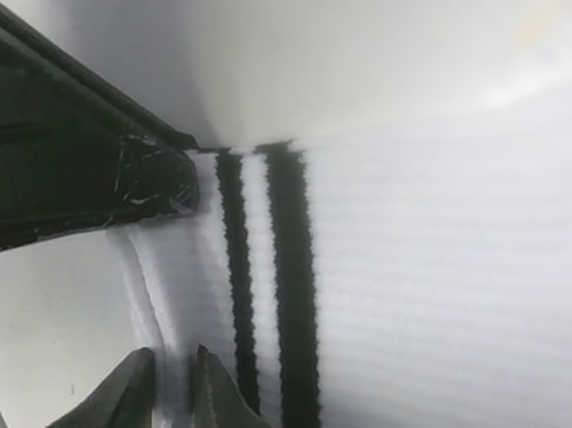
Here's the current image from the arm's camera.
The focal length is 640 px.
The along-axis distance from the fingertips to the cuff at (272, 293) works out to 10 mm.
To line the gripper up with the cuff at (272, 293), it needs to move 22 mm right.
